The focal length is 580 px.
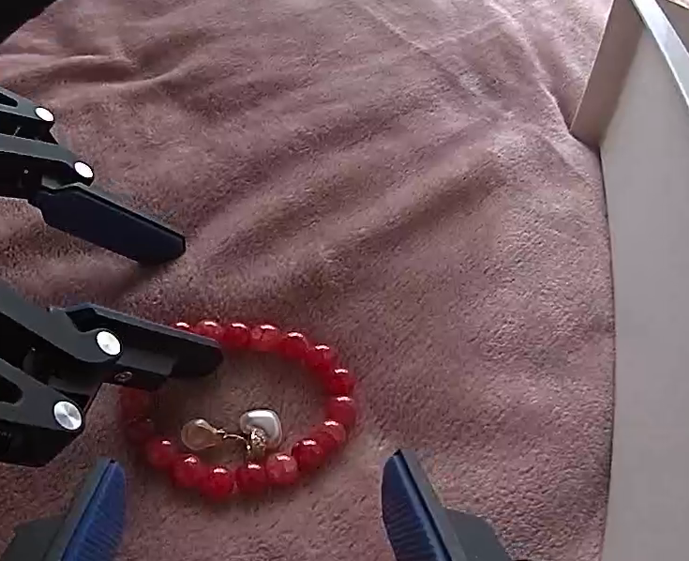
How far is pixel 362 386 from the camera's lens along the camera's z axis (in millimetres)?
181

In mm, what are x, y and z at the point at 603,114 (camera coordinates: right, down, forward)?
(145, -91, 287)

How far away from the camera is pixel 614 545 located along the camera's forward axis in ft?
0.489

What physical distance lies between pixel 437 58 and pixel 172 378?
231 mm

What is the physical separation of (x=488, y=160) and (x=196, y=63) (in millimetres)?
149

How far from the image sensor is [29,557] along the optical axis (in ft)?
0.233

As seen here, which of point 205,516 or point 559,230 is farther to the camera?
point 559,230

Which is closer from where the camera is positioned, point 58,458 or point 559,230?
point 58,458

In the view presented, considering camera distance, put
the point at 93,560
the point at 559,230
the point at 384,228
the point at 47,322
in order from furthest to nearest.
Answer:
1. the point at 559,230
2. the point at 384,228
3. the point at 47,322
4. the point at 93,560

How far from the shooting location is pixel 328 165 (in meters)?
0.236

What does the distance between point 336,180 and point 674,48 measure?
149 mm

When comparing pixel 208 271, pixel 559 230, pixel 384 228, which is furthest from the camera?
pixel 559 230

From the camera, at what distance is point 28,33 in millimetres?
269

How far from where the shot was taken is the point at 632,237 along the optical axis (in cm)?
21.6

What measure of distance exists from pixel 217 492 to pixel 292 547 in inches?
1.04

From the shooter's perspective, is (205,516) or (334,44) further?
(334,44)

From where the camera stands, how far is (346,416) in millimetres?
173

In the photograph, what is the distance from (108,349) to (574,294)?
0.576 ft

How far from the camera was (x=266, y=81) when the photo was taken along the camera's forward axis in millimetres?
266

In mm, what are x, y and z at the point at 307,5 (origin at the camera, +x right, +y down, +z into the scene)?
(-17, -164, 316)

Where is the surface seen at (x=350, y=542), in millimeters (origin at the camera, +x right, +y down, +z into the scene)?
(3, 73, 149)

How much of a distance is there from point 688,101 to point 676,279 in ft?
0.182

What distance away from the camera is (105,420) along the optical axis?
0.157 metres
